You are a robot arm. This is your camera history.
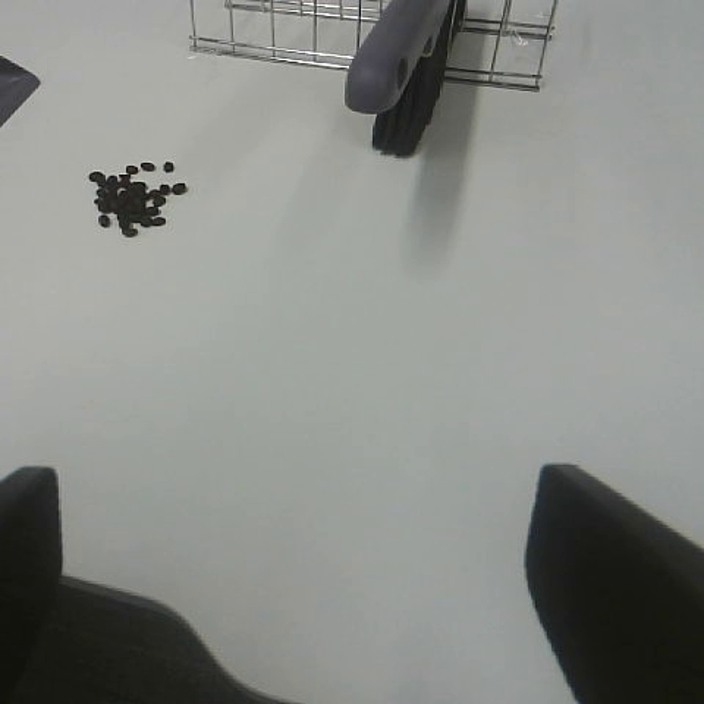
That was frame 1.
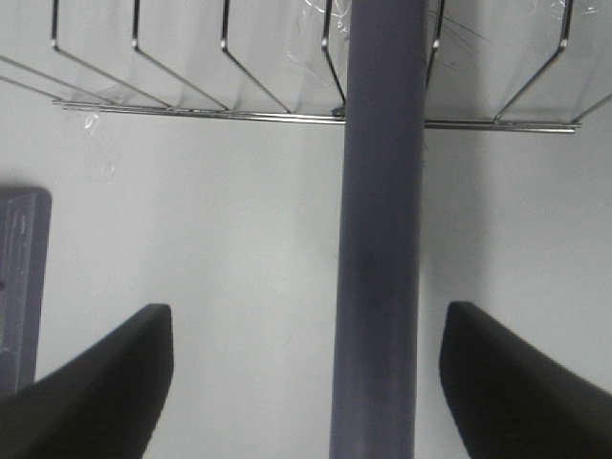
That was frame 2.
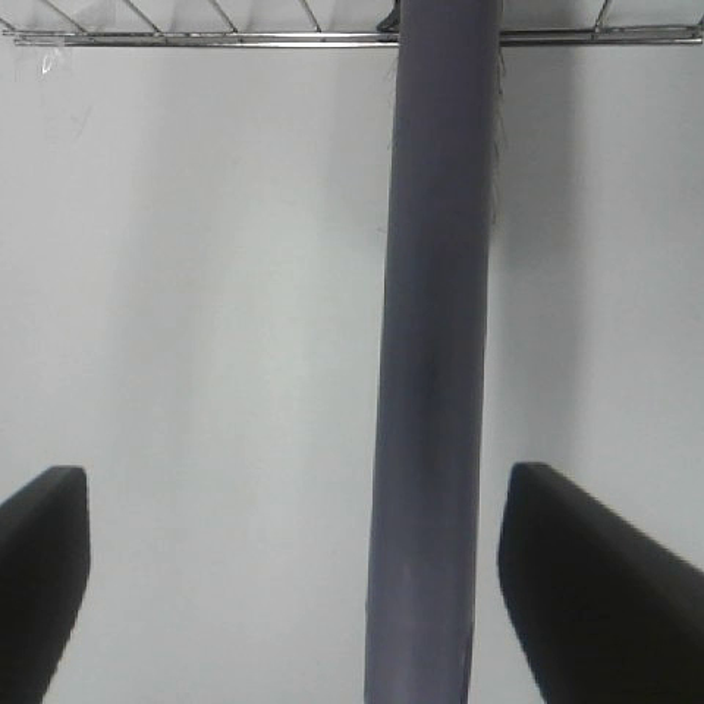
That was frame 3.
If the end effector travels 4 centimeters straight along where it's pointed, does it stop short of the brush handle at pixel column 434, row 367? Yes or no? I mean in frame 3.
Yes.

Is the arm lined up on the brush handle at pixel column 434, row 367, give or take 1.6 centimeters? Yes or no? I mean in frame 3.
No.

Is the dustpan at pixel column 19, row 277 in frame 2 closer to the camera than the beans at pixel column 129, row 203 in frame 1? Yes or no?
Yes.

